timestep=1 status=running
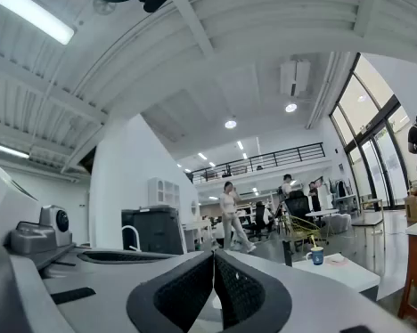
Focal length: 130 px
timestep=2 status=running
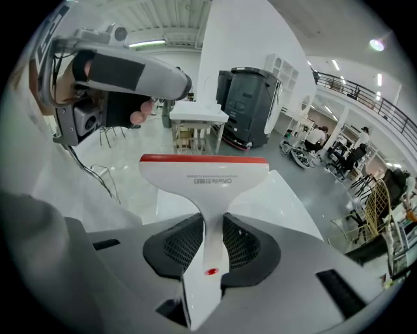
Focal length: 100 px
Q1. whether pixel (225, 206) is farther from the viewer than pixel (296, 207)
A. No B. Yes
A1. A. No

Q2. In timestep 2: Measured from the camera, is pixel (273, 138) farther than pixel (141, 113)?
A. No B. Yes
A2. B. Yes

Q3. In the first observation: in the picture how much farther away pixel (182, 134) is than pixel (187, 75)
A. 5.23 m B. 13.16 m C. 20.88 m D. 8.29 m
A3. A. 5.23 m

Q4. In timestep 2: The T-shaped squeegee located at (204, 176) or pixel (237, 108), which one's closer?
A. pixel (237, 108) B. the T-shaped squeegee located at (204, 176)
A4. B. the T-shaped squeegee located at (204, 176)

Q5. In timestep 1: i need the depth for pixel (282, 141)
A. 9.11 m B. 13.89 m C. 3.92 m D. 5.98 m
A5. D. 5.98 m

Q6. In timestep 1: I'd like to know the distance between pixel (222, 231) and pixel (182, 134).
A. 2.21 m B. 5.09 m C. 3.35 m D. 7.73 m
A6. B. 5.09 m

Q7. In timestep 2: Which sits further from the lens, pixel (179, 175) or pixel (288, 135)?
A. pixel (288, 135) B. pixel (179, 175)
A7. A. pixel (288, 135)

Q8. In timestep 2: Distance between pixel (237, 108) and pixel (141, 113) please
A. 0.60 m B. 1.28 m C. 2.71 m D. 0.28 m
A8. B. 1.28 m

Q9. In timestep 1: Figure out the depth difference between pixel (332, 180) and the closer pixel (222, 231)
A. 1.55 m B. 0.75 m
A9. A. 1.55 m

